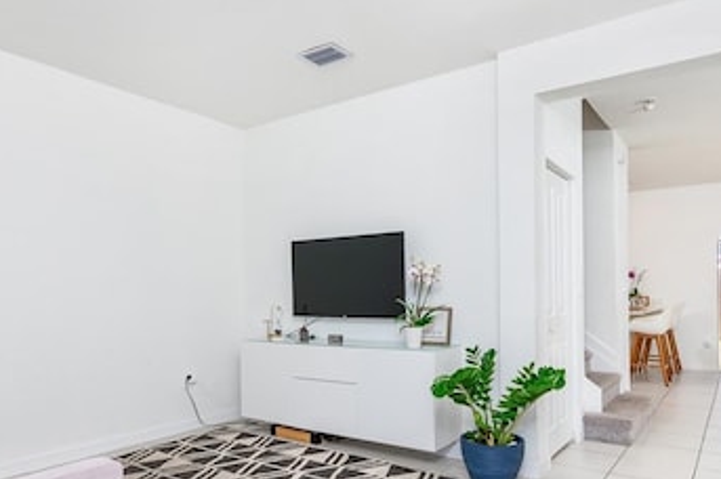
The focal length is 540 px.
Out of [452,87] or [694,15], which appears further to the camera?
[452,87]

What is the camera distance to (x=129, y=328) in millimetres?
3888

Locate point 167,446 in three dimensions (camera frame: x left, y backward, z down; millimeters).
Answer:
(1423, -3767, 1533)

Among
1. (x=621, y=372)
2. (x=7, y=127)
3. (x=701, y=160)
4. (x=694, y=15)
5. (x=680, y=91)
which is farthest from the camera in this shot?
(x=701, y=160)

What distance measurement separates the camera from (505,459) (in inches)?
113

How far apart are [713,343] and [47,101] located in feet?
27.2

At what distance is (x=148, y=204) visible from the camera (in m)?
4.13

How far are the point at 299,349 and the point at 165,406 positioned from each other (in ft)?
3.84

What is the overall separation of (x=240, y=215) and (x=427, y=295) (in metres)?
2.03

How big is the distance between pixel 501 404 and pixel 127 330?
8.84 feet

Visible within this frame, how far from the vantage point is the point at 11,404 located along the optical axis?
3.17m

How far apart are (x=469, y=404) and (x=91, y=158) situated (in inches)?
120

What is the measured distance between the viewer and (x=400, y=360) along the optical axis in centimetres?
344

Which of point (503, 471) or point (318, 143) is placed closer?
point (503, 471)

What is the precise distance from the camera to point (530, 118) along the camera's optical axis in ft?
10.8

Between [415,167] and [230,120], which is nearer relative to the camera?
[415,167]

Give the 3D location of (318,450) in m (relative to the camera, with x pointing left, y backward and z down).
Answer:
(0.30, -3.72, 1.53)

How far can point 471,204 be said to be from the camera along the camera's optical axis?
3.68 m

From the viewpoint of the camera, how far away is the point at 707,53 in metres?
2.79

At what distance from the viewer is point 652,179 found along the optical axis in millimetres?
7323

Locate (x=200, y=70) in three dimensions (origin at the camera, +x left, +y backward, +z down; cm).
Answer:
(108, -372, -112)

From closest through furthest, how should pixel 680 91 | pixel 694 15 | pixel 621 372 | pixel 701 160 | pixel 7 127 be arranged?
pixel 694 15
pixel 7 127
pixel 680 91
pixel 621 372
pixel 701 160

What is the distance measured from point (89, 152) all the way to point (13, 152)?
49cm
